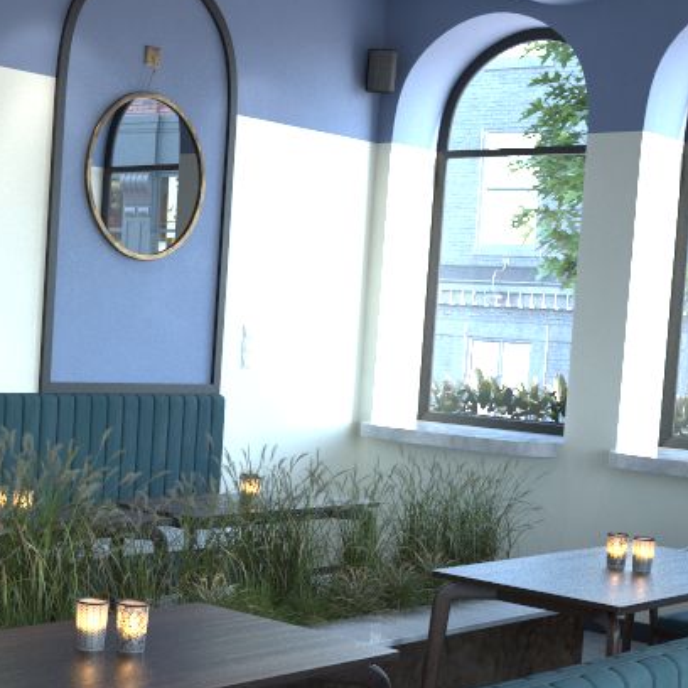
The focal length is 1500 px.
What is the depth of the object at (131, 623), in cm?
361.4
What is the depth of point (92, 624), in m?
3.570
